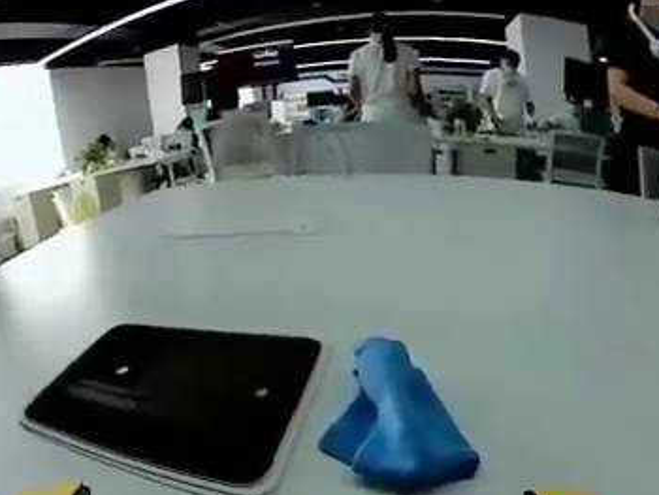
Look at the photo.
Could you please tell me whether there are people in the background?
Yes, there are.
Check if pixel [72, 192] is closer to camera than pixel [302, 298]. True or false?
False
Say the depth of pixel [38, 352]. Give it in feet. Just the number.
1.1
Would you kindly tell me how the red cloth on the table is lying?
The cloth on the table is actually blue, and it is lying in a crumpled heap.
Which object, pixel [49, 219] or the white worktop @ [565, 311], has more distance to the camera?
pixel [49, 219]
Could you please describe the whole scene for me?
The view looks across a large pale table in what appears to be an office, with a flat, dark-topped object and a crumpled piece of fabric close to the camera. Beyond the table are chairs, desks, some greenery and several people. Bright strip lights run across a dark ceiling.
Depth-wise, pixel [117, 96] or pixel [494, 151]: which comes first?
pixel [494, 151]
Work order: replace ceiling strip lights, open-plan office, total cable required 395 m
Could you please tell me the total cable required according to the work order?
395 m
